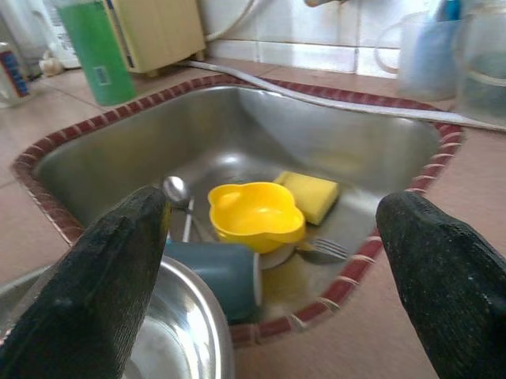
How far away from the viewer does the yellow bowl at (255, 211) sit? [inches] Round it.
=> 16
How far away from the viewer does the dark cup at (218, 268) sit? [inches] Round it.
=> 12
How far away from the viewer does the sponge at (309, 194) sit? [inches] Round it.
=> 17
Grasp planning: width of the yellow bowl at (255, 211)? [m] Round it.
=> 0.11
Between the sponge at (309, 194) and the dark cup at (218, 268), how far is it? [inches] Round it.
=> 8
